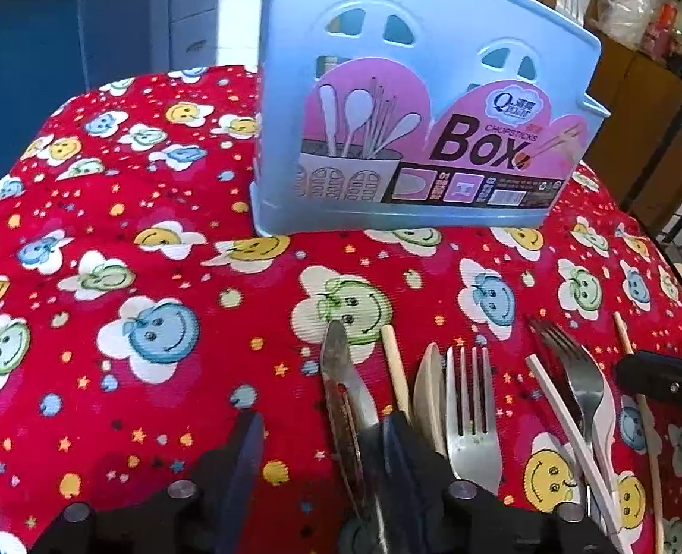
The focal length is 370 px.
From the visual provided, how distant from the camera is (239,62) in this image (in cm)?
119.3

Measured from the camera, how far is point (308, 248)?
155 millimetres

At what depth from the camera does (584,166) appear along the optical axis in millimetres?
339

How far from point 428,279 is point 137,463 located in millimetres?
135

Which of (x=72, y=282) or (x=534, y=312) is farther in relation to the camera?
(x=534, y=312)

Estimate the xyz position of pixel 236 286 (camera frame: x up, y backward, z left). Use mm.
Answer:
(-3, -136, 40)

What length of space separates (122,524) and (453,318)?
14.1 centimetres

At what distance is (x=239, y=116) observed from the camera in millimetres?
267

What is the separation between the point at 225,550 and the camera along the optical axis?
0.060m

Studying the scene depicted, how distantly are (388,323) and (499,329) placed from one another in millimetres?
58

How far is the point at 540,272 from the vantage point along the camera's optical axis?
18.4 cm

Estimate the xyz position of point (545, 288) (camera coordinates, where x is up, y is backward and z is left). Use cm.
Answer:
(-0.3, -18.0, -11.2)

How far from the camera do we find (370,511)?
95mm

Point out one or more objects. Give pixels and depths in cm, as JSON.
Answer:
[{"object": "metal fork", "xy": [471, 423], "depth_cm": 12.4}, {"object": "table knife", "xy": [343, 392], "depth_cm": 12.1}]

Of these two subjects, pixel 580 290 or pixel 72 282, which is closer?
pixel 72 282

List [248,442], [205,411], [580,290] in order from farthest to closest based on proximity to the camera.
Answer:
[580,290]
[205,411]
[248,442]

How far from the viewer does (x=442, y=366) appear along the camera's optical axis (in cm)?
13.7

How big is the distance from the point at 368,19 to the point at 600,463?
0.660ft
